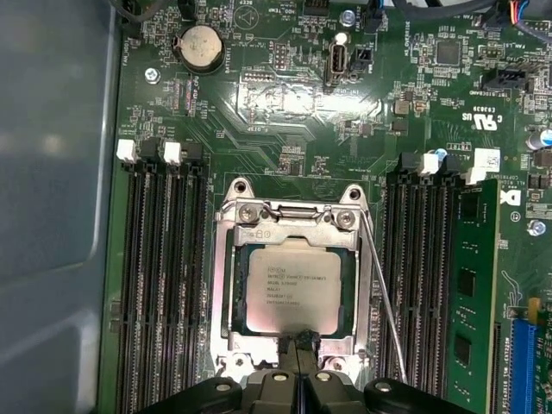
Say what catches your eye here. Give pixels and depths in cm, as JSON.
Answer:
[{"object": "cpu", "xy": [289, 289], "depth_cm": 15.9}, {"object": "motherboard socket", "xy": [226, 285], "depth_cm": 16.5}]

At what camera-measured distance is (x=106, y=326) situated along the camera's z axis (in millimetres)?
164

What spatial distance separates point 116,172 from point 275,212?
0.259ft

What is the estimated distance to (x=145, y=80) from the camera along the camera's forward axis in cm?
16.8

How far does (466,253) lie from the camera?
0.154 m

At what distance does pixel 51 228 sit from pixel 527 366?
21.6 cm

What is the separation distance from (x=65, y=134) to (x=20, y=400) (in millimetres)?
98

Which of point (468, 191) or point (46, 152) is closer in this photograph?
point (46, 152)

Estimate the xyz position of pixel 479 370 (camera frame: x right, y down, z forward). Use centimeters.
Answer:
(8.5, 6.6, 14.1)

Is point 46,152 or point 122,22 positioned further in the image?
point 122,22

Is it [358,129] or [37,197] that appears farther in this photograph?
[358,129]

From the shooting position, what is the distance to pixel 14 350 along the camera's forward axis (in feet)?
0.367

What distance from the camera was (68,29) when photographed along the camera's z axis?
0.129m

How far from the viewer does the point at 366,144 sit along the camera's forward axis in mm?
170

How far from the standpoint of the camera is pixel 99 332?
165 mm

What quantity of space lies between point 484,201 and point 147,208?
151 millimetres

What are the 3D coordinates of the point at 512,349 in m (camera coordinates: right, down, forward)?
(0.119, 0.069, 0.169)

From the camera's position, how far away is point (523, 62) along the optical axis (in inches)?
6.79
